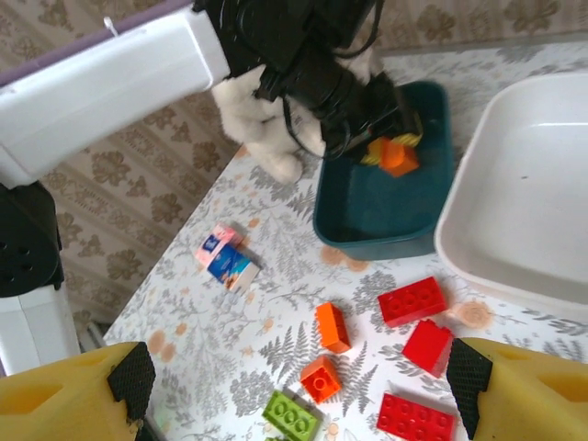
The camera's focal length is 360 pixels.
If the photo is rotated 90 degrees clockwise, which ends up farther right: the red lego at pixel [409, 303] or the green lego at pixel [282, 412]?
The red lego.

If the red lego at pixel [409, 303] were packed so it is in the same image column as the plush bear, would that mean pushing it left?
Yes.

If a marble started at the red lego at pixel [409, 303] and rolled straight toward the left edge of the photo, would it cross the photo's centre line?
Yes.

